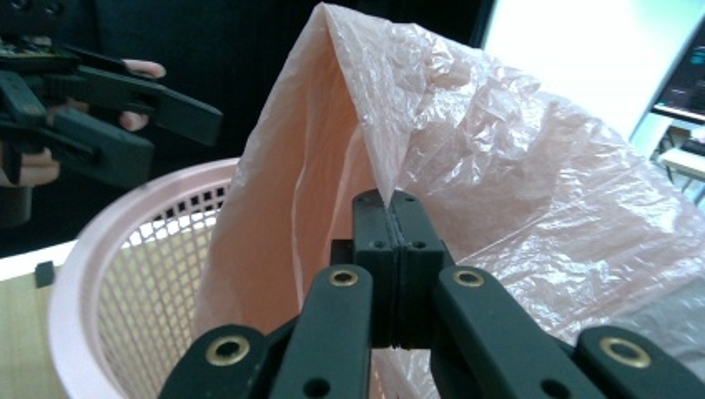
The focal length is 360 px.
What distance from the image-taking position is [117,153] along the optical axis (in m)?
0.149

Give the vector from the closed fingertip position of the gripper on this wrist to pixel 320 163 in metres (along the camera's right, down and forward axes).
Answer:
(-0.021, -0.021, 0.032)

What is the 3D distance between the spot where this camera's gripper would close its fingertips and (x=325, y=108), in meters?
0.050

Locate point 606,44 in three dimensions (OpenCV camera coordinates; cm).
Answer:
(97.6, -59.5, 137.6)

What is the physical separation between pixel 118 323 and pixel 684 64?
1.787 m

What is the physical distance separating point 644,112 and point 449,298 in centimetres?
172.9

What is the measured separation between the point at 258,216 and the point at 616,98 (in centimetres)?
169.1

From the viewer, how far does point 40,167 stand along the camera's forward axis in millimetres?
217

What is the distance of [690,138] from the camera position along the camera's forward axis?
4.166 ft

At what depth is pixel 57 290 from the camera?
166 mm

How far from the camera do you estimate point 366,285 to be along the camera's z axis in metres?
0.068

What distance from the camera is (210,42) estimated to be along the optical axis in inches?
43.40

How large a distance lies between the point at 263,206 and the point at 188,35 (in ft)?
3.639

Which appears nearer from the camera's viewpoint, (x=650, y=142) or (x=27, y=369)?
(x=27, y=369)

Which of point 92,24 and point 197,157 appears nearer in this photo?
point 92,24

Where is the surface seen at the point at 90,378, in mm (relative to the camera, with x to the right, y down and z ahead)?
(-99, 68, 136)

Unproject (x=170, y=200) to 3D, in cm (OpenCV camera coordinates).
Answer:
(-13.3, 0.1, 26.4)

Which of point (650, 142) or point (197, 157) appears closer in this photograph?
point (197, 157)

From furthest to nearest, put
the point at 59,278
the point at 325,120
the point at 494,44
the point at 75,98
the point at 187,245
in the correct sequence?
the point at 494,44 → the point at 187,245 → the point at 75,98 → the point at 59,278 → the point at 325,120

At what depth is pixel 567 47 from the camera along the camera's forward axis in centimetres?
146.1

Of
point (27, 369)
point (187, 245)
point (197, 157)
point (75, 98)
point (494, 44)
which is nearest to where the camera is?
point (75, 98)

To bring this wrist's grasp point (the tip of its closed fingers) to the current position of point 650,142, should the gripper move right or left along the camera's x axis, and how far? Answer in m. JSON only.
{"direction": "right", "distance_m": 1.385}

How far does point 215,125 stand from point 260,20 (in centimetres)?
109.6

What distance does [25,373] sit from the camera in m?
0.379

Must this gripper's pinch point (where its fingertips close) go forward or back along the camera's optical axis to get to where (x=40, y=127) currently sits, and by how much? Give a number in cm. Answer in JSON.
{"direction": "forward", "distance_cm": 3.7}

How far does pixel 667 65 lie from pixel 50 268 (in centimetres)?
182.5

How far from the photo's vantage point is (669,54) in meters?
1.271
